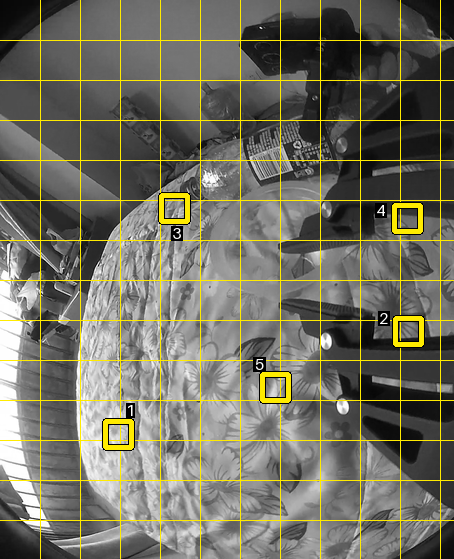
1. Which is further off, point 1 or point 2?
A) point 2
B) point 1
B)
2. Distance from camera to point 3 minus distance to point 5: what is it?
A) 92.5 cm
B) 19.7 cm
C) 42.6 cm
B)
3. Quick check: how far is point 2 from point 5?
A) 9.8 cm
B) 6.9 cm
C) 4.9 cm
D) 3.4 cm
A)
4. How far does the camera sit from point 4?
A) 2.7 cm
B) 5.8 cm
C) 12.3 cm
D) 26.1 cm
C)
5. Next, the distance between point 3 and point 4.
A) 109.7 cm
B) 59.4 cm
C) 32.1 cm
C)
